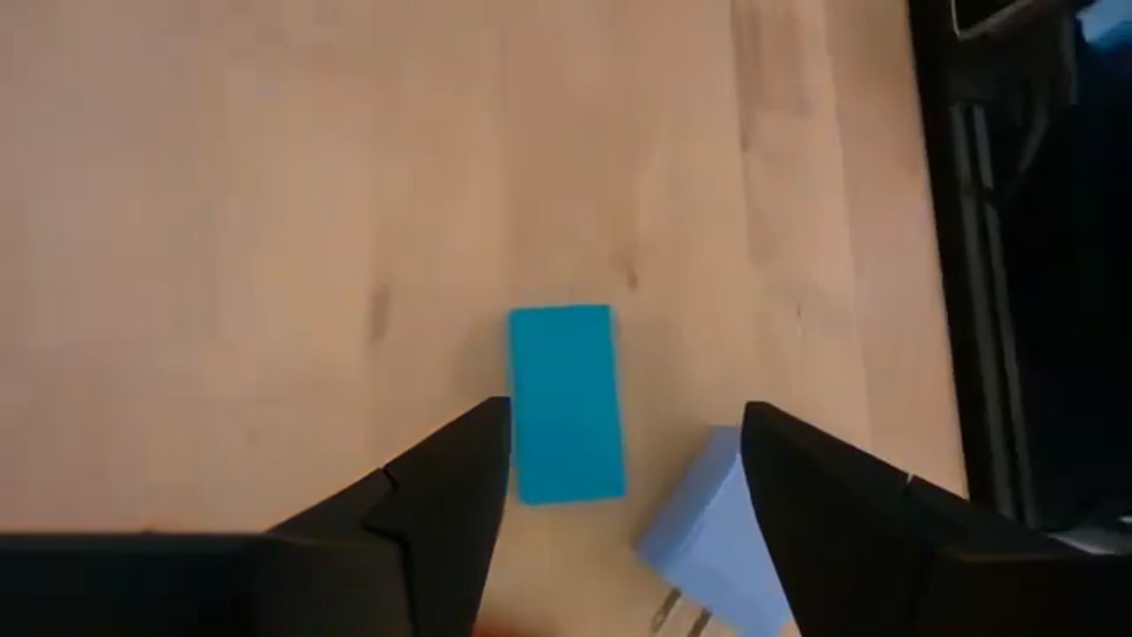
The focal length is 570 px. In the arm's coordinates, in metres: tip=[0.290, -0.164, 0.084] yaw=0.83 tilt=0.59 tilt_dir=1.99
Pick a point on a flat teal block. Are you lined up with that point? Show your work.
Flat teal block: at (566, 406)
Going straight down, the gripper lands at: (542, 427)
Error right in the image ≈ 0.008 m
Error up in the image ≈ 0.007 m
Image right, in the arm's axes = (cos(yaw), sin(yaw)) = (cos(0.83), sin(0.83)) = (0.675, 0.738)
Image up, in the arm's axes = (-sin(yaw), cos(yaw)) = (-0.738, 0.675)
Move = error right × image right + error up × image up = 0.008 × (0.675, 0.738) + 0.007 × (-0.738, 0.675) = (0.000, 0.011) m
New position = tip + move = (0.290, -0.164) + (0.000, 0.011) = (0.290, -0.153) m
Distance to move = √(0.000² + 0.011²) = 0.011 m
Lined up (within 0.02 m)? 0.011 < 0.02, so yes
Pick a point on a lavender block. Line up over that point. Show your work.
Lavender block: at (718, 529)
Going straight down, the gripper lands at: (542, 427)
Error right in the image ≈ 0.055 m
Error up in the image ≈ -0.031 m
Image right, in the arm's axes = (cos(yaw), sin(yaw)) = (cos(0.83), sin(0.83)) = (0.675, 0.738)
Image up, in the arm's axes = (-sin(yaw), cos(yaw)) = (-0.738, 0.675)
Move = error right × image right + error up × image up = 0.055 × (0.675, 0.738) + (-0.031) × (-0.738, 0.675) = (0.060, 0.020) m
New position = tip + move = (0.290, -0.164) + (0.060, 0.020) = (0.350, -0.144) m
Distance to move = √(0.060² + 0.020²) = 0.063 m
Lined up before the move (within 0.02 m)? 0.063 ≥ 0.02, so no
